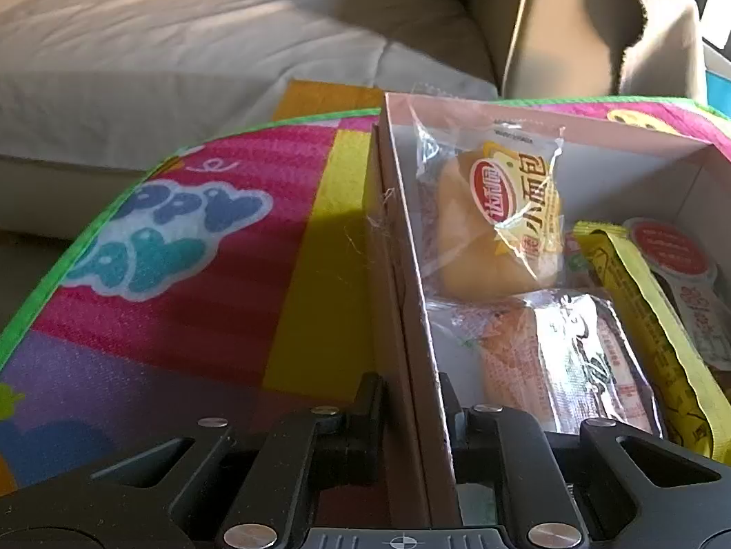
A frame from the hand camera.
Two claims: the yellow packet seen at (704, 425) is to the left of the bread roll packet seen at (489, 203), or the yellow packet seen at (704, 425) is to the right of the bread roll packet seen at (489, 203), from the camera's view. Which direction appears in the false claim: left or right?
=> left
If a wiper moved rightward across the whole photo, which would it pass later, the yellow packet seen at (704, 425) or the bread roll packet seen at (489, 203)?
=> the yellow packet
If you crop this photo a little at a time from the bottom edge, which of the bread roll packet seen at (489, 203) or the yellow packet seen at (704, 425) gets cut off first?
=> the yellow packet
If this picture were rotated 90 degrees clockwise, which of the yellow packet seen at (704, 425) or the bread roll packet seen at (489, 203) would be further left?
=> the yellow packet
